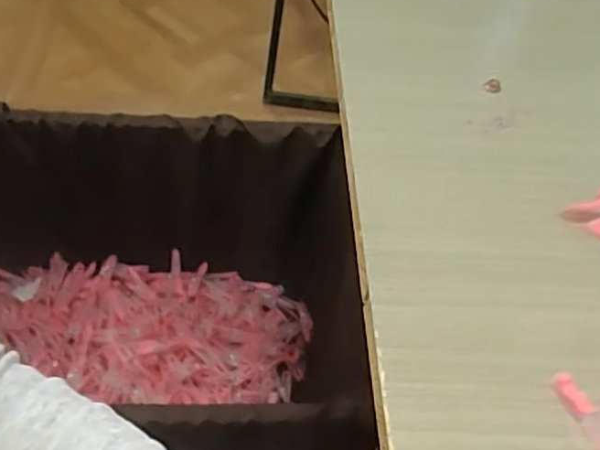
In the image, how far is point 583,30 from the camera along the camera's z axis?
556 millimetres

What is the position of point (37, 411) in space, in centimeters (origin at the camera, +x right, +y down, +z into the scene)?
(-11.7, 8.3, 28.6)

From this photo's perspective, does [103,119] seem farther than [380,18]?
Yes

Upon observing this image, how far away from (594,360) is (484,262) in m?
0.078

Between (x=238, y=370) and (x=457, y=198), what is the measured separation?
27.35 inches

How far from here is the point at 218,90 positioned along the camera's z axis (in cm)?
154.8

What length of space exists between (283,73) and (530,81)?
3.660 feet

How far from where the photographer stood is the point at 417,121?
0.471 metres

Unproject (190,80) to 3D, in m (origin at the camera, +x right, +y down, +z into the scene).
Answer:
(-0.250, -0.321, 1.536)

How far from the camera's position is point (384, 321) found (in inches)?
14.19

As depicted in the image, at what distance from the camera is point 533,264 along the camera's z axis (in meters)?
0.400

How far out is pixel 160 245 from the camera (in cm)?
110.6

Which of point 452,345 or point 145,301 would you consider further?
point 145,301

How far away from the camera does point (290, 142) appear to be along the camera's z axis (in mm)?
954

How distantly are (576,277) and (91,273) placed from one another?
0.893 meters

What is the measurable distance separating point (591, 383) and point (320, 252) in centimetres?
77.5

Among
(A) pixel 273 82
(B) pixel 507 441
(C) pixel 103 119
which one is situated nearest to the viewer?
(B) pixel 507 441

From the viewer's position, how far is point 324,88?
159.8 cm

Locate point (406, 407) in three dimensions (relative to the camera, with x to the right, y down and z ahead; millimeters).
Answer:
(52, 91, 329)

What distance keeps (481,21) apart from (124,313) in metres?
0.736

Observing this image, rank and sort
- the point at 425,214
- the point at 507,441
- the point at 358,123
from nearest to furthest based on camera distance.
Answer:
1. the point at 507,441
2. the point at 425,214
3. the point at 358,123

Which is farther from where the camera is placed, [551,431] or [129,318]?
[129,318]

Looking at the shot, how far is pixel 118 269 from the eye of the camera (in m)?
1.130
